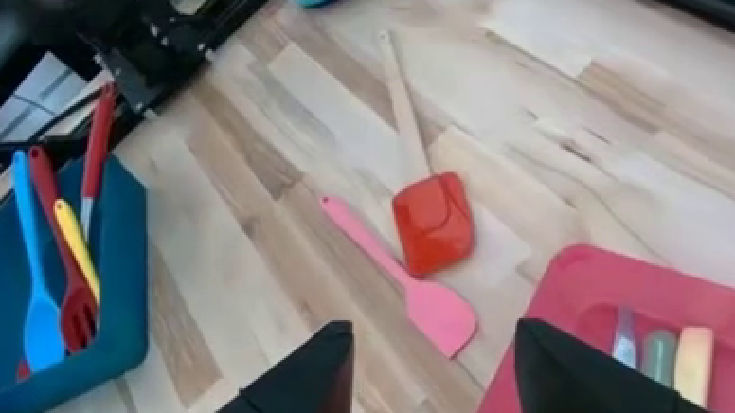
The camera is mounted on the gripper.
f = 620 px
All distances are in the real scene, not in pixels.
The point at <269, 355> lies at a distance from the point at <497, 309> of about 20 cm.
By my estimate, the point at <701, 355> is 35 cm from the camera.
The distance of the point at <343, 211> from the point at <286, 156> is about 11 cm.
